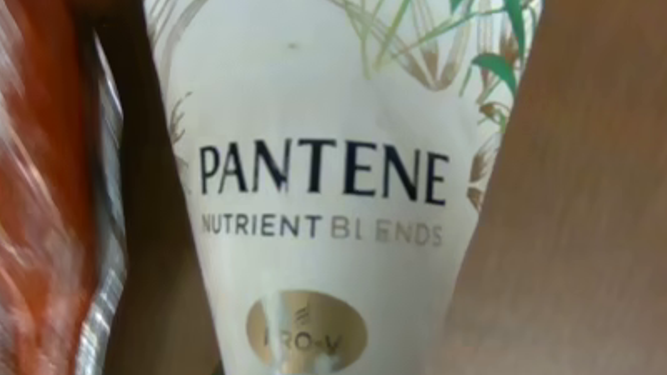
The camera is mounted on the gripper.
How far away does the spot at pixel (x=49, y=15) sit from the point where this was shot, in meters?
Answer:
around 0.090 meters
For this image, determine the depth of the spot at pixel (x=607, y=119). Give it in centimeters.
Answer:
around 12.7 centimeters
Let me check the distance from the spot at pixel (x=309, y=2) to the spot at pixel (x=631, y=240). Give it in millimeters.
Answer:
around 105 millimeters
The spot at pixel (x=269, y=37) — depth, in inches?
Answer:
around 2.5 inches
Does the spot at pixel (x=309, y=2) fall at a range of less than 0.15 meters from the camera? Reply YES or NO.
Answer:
YES
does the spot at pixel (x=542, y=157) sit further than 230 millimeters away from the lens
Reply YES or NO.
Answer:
NO
